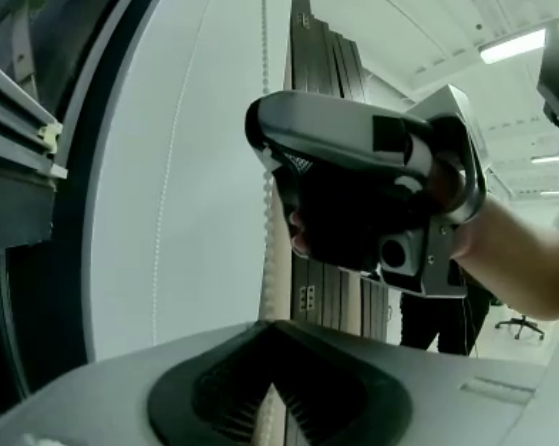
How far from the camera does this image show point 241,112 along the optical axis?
0.299m

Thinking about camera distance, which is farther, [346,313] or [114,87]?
[346,313]

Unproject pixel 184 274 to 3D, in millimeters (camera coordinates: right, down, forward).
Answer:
(-127, 70, 266)

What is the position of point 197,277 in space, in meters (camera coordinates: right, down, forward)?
(-0.112, 0.075, 0.274)

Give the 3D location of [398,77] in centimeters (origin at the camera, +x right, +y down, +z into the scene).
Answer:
(129.3, -153.7, 187.0)

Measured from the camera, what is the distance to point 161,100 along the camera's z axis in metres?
0.248

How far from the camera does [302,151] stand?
9.4 cm

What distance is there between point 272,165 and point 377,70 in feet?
7.884

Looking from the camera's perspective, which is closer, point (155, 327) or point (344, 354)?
point (344, 354)

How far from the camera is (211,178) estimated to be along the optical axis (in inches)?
11.11

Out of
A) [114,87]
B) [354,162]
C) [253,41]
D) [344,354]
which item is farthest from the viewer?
[253,41]

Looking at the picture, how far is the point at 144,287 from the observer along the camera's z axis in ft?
0.800

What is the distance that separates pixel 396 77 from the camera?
6.080ft

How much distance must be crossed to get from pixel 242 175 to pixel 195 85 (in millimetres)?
153

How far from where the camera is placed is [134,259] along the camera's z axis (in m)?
0.239

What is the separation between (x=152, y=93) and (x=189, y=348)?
320 millimetres

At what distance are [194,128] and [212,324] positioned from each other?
0.280 meters

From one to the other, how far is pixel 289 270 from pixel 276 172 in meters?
0.296

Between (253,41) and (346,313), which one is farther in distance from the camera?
(346,313)

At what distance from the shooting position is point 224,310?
0.289 metres

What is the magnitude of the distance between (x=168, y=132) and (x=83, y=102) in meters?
0.116

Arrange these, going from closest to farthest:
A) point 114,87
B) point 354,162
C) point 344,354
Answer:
point 344,354 → point 354,162 → point 114,87

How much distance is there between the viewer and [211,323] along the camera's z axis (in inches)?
11.00
